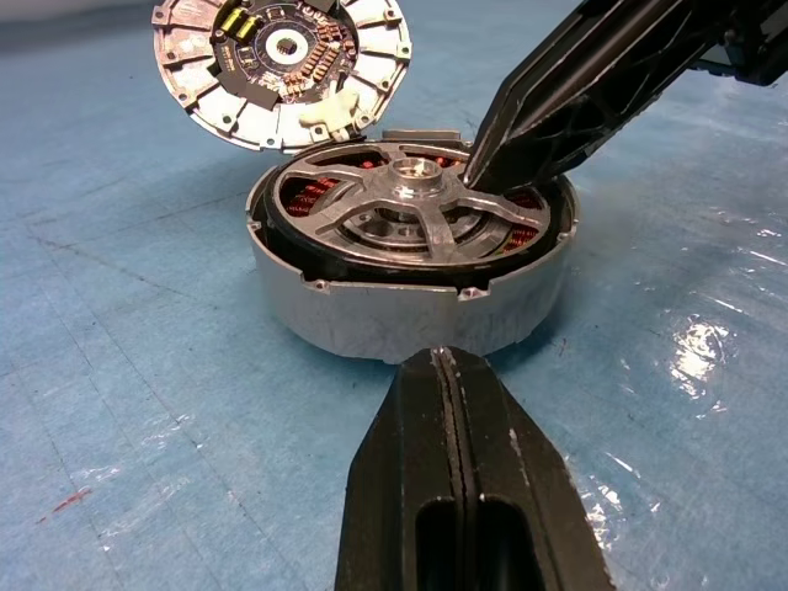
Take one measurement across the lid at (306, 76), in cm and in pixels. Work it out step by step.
True span ~ 8.7 cm
Edges: (163, 76), (402, 76)
Apparent span = 402 - 163 = 239 px
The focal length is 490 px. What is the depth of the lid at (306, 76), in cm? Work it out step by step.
Depth = focal length * true span / apparent span = 490 * 8.7 / 239 = 17.8 cm
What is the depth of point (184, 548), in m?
0.101
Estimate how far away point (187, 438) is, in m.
0.121
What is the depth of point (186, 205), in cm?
20.6
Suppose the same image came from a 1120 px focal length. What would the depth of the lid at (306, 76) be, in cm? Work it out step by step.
Depth = focal length * true span / apparent span = 1120 * 8.7 / 239 = 40.8 cm
